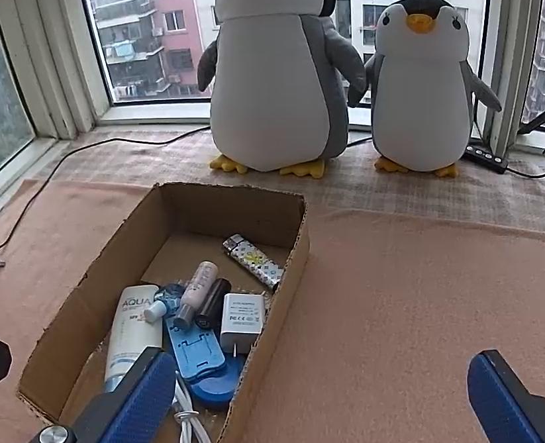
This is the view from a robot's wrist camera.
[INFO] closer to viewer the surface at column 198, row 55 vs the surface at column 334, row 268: the surface at column 334, row 268
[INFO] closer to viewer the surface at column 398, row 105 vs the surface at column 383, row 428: the surface at column 383, row 428
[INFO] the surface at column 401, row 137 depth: 454 millimeters
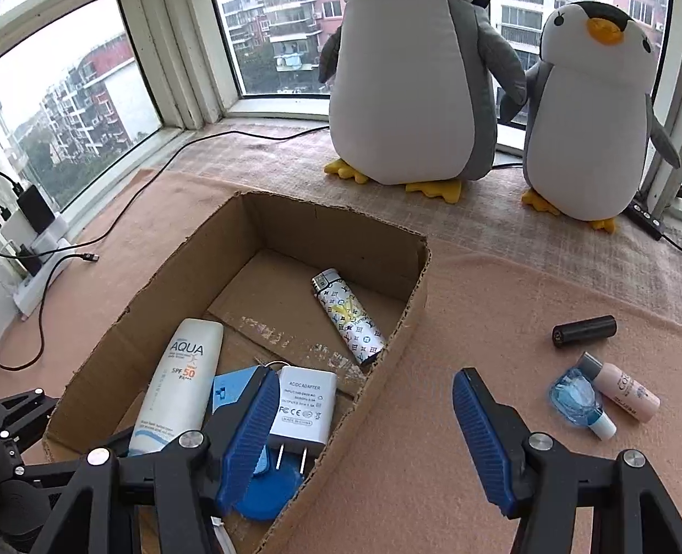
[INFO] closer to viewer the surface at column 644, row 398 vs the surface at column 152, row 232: the surface at column 644, row 398
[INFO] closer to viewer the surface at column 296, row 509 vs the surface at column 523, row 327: the surface at column 296, row 509
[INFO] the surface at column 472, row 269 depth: 255 millimeters
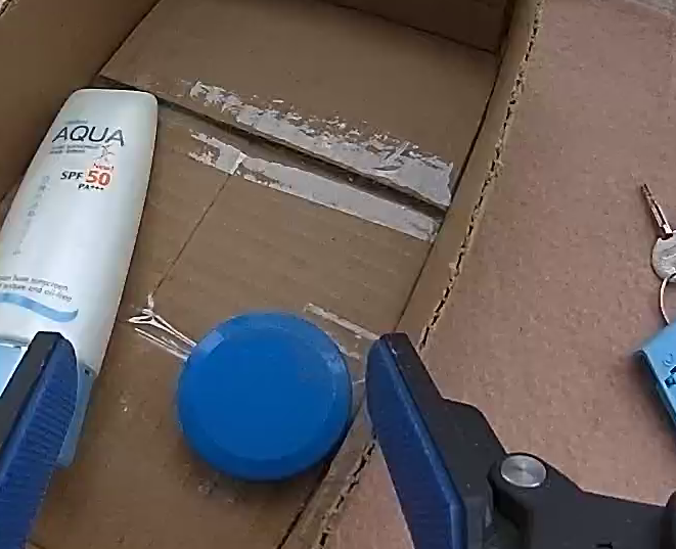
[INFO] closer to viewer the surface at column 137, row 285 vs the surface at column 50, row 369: the surface at column 50, row 369
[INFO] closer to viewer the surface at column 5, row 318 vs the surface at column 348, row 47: the surface at column 5, row 318
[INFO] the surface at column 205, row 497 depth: 176 millimeters
